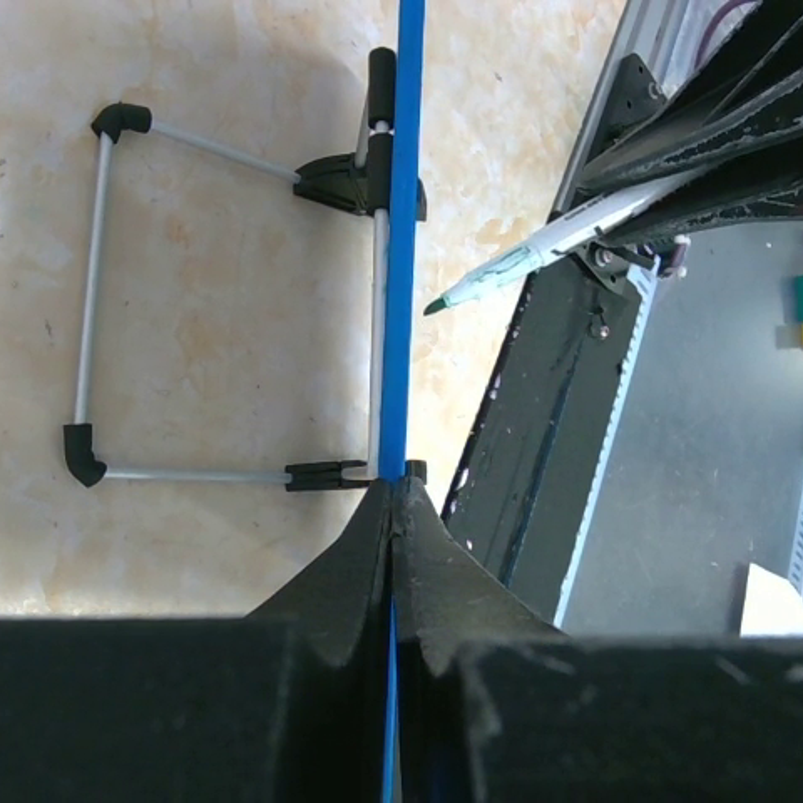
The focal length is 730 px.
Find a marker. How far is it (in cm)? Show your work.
Pixel: (606, 209)
Edges: (424, 314), (666, 177)
Apparent span = √((666 − 424)² + (314 − 177)²) = 278 px
Actual span ≈ 7.5 cm
Distance = focal length × actual span / apparent span = 730 × 7.5 / 278 = 19.7 cm
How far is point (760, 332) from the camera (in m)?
0.72
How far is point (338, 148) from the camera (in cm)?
38.1
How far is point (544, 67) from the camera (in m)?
0.51
